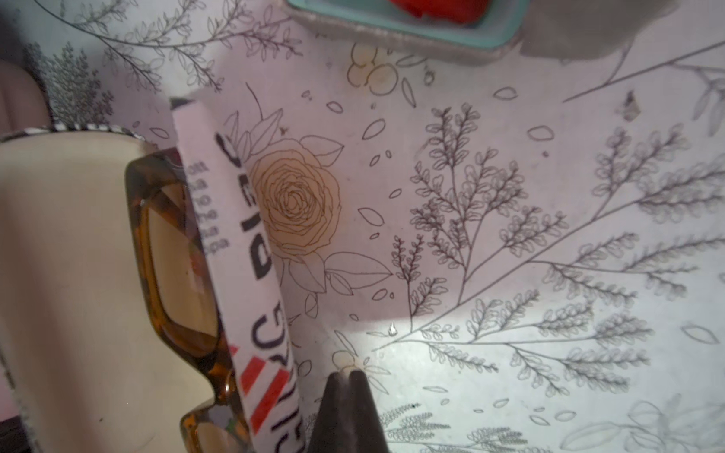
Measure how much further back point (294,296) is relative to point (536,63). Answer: 2.9cm
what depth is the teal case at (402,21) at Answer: 8.3cm
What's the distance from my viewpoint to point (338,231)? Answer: 10.8cm
